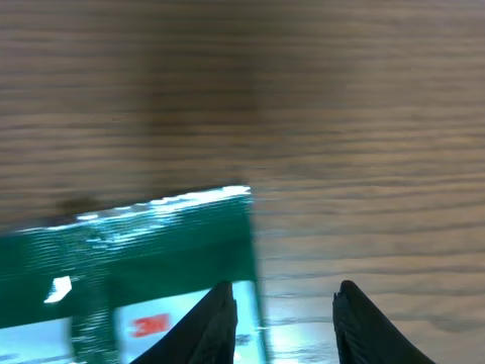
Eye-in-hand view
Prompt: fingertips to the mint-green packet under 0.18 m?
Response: yes

